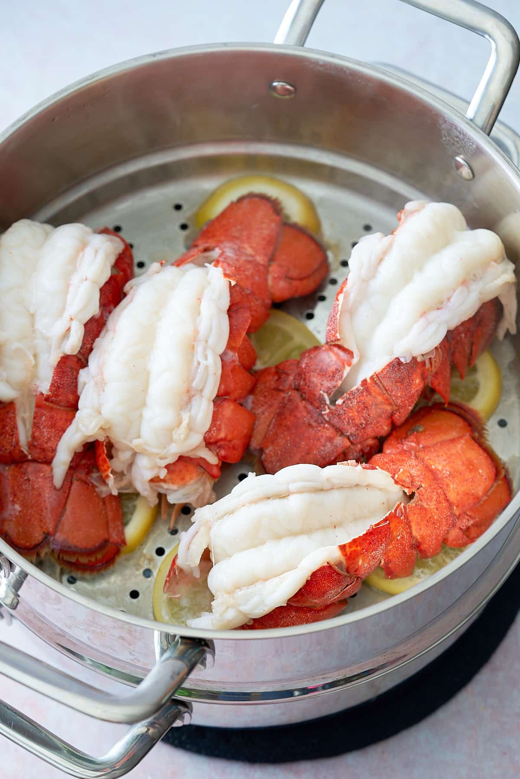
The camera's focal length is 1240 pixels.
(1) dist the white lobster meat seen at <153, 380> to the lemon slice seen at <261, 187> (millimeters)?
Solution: Around 141 mm.
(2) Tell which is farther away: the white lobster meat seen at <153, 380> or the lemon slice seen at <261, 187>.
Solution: The farther one is the lemon slice.
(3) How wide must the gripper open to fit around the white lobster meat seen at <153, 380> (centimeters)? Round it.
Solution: That'd be about 5 cm.
